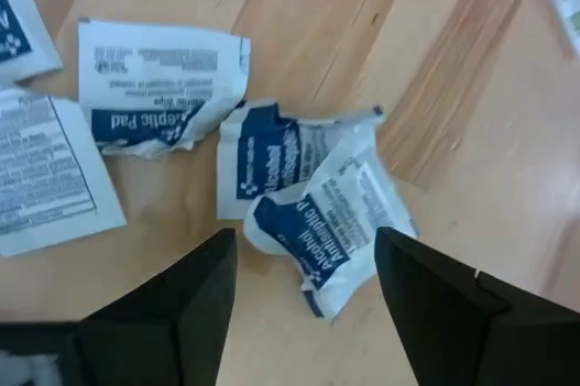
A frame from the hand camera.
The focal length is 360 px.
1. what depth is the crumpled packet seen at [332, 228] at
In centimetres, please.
That's 11.2 centimetres.
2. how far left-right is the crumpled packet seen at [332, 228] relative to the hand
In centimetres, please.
Probably 0.6 centimetres right.
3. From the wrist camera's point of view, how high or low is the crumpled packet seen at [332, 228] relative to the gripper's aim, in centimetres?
0.5 centimetres up in the tool frame.
